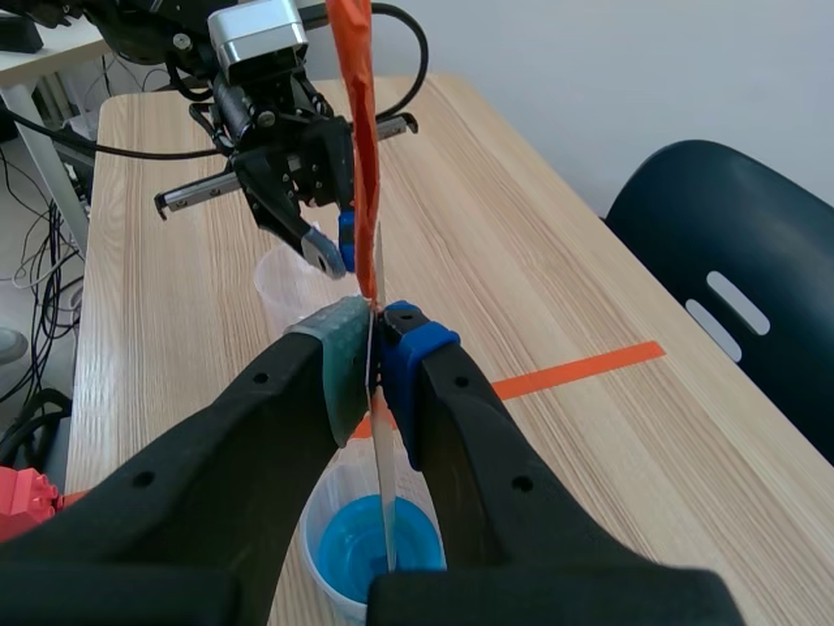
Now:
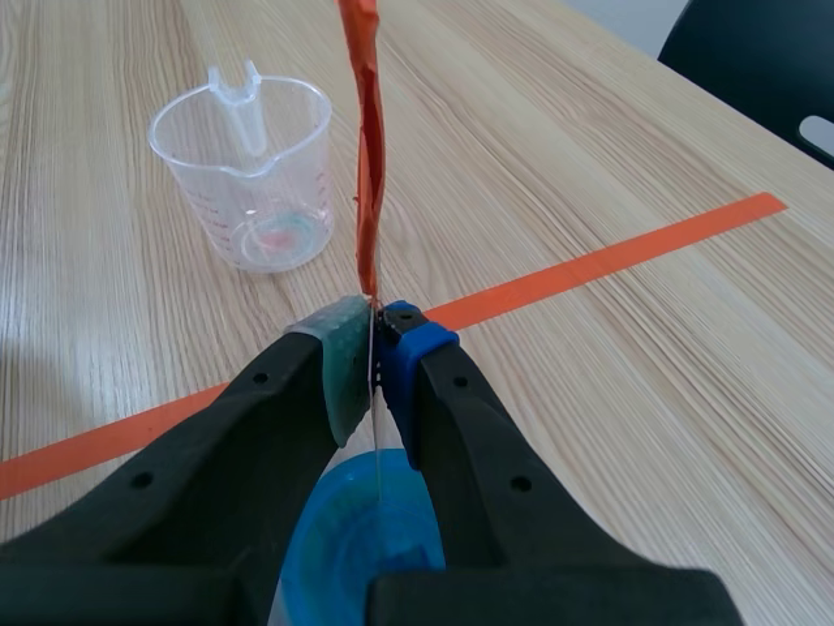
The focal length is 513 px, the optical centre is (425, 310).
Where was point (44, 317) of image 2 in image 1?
[156, 378]
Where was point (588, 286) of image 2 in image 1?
[521, 398]
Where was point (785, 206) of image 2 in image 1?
[664, 353]
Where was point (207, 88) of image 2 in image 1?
hidden
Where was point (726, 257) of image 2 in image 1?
[616, 386]
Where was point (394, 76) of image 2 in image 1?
[407, 211]
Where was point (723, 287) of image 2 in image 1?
[610, 408]
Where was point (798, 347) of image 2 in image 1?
[648, 455]
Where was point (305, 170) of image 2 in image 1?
hidden
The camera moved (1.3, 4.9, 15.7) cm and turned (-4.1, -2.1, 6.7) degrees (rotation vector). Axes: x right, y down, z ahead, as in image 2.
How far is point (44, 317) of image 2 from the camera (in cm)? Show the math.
In image 1: (156, 378)
Lens distortion: small
Without the rotation = (156, 378) rotated by (4.1, 2.1, -6.7) degrees = (189, 369)
Disparity in x = 189 − 44 = 145 px
Pixels from centre = 189 − 425 = -236 px
Depth = (focal length × move right − pixels from centre × move ahead) / disparity = (513 × 1.3 − (-236) × 15.7) / 145 = (666.9 − (-3705.2)) / 145 = 4372.1 / 145 = 30.2 cm
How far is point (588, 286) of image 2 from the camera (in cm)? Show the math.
In image 1: (521, 398)
Lens distortion: small
Without the rotation = (521, 398) rotated by (4.1, 2.1, -6.7) degrees = (547, 348)
Disparity in y = 348 − 286 = 62 px
Pixels from centre = 348 − 310 = 38 px
Depth = (focal length × move down − pixels from centre × move ahead) / disparity = (513 × 4.9 − 38 × 15.7) / 62 = (2513.7 − 596.6) / 62 = 1917.1 / 62 = 30.9 cm
